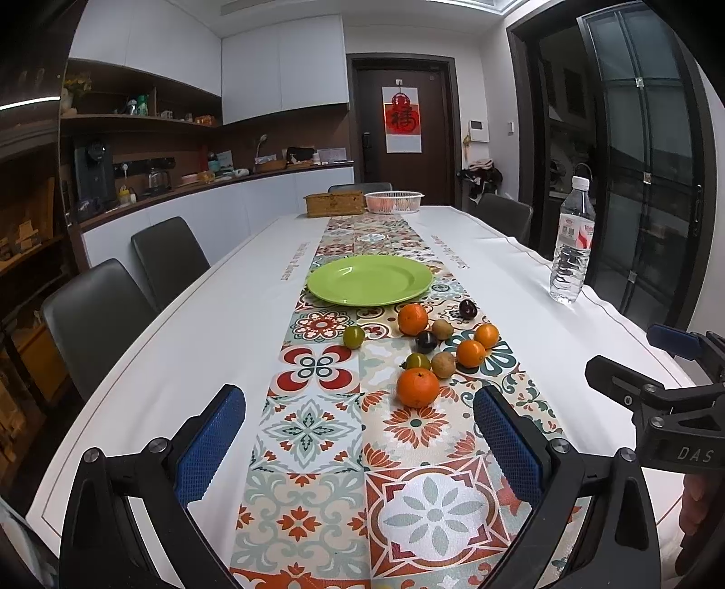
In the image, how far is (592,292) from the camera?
1.368ft

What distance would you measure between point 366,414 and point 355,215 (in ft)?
3.379

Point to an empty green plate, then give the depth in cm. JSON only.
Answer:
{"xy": [369, 279], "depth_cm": 51.8}

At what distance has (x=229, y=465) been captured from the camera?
198mm

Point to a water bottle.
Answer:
[571, 242]

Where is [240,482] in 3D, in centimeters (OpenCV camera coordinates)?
(-10.0, 14.6, 18.5)

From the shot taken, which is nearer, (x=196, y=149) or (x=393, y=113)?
(x=196, y=149)

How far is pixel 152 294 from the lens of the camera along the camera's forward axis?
35.84 inches

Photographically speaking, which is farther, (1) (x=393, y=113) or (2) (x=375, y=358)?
(1) (x=393, y=113)

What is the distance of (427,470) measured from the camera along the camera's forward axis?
0.192 meters

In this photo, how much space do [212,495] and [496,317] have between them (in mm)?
414

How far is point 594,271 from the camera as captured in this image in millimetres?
1172

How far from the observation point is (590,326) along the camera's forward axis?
334 millimetres

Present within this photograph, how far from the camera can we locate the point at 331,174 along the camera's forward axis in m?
1.961

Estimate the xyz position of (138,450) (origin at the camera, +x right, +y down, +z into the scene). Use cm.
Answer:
(-23.1, 14.9, 19.4)

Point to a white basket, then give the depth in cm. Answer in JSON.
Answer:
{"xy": [393, 202], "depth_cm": 112.7}

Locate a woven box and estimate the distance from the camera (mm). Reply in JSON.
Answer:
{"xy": [334, 203], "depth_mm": 1153}

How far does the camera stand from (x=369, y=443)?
21.9 centimetres

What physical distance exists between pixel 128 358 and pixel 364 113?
8.530 ft

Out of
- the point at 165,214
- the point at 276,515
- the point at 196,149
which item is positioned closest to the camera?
the point at 276,515

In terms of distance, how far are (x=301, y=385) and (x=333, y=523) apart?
0.520 ft
